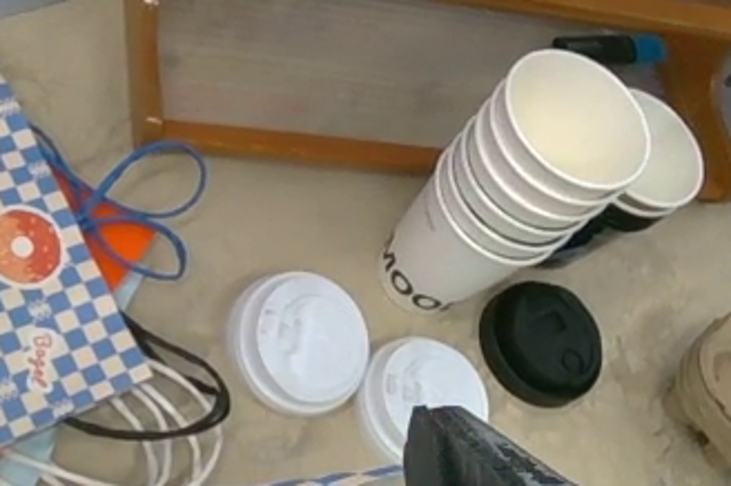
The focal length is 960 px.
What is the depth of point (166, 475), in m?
0.543
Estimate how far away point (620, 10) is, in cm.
61.3
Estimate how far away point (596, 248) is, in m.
0.668
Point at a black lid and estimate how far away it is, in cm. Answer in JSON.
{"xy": [535, 319], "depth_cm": 65.3}
